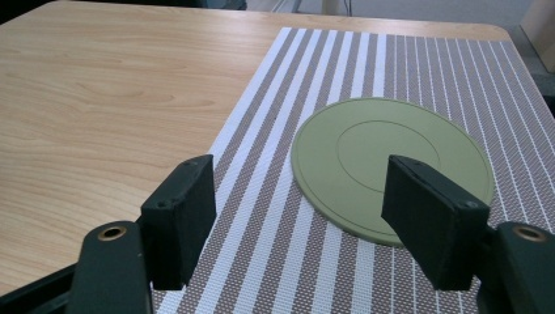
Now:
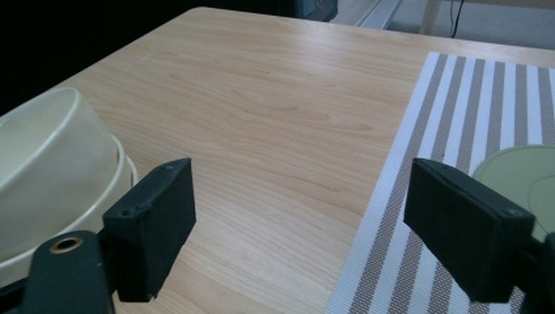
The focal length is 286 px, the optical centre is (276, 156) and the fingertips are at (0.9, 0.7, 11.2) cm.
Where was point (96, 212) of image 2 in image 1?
out of view
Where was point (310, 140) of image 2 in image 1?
[150, 122]
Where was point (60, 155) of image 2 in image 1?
out of view
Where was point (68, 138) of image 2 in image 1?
out of view
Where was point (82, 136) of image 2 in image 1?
out of view
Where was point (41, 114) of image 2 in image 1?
out of view
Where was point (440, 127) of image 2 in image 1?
[278, 94]
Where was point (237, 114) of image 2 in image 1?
[77, 106]
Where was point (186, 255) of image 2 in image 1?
out of view
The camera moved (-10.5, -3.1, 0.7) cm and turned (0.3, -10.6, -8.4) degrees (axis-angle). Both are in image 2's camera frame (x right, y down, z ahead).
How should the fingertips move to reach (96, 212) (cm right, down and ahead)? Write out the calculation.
In image 1: out of view, so can't triangulate
Estimated depth ≈ 16.5 cm
Right of the camera = (x - centre x) × depth / focal length = (96 - 276) × 16.5 / 286 = -10.4 cm
Down from the camera = (y - centre y) × depth / focal length = (212 - 156) × 16.5 / 286 = 3.2 cm
Offset = (right, down, depth) - fingertips = (-10.4, 3.2, 16.5) - (0.9, 0.7, 11.2) = (-11.3, 2.5, 5.3) cm
Would closing now pinch that exact spot? no
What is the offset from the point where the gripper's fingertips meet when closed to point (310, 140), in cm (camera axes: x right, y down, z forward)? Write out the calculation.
In image 1: (150, 122)
Lens distortion: small
Corrected for the turn = (150, 122) rotated by (-0.3, 10.6, 8.4) degrees = (215, 112)
Shift in x = 215 - 310 = -95 px
Pixels from centre = 215 - 276 = -61 px
Depth = (focal length × move right - pixels from centre × move ahead) / shift = (286 × (-10.5) - (-61) × 0.7) / (-95) = (-3003 - (-42.7)) / (-95) = -2960.3 / (-95) = 31.2 cm
Right of the camera = (x - centre x) × depth / focal length = (310 - 276) × 31.2 / 286 = 3.7 cm
Down from the camera = (y - centre y) × depth / focal length = (140 - 156) × 31.2 / 286 = -1.7 cm
Offset = (right, down, depth) - fingertips = (3.7, -1.7, 31.2) - (0.9, 0.7, 11.2) = (2.8, -2.4, 20.0) cm
Would closing now pinch that exact spot? no
